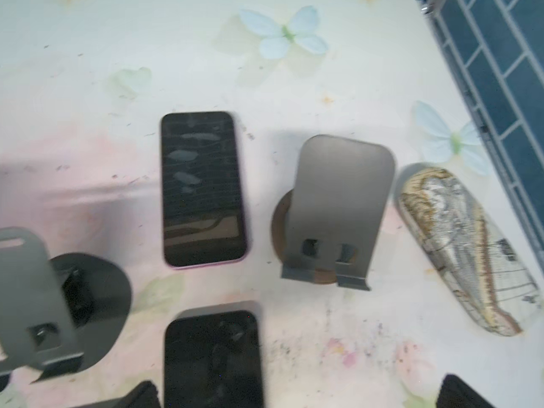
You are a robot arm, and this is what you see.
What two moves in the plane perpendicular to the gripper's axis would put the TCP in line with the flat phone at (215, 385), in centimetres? Left by 5.6 centimetres, down by 10.5 centimetres
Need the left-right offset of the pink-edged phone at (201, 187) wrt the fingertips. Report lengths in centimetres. Left by 8.2 centimetres
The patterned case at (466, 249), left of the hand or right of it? Right
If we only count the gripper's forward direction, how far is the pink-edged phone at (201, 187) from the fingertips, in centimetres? 19.1 centimetres
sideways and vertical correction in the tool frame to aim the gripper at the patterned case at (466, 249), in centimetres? Right by 15.7 centimetres, down by 4.4 centimetres
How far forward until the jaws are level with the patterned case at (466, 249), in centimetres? 15.8 centimetres
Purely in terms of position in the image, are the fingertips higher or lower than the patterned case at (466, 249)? Lower
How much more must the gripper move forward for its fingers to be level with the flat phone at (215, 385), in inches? 3.1 inches
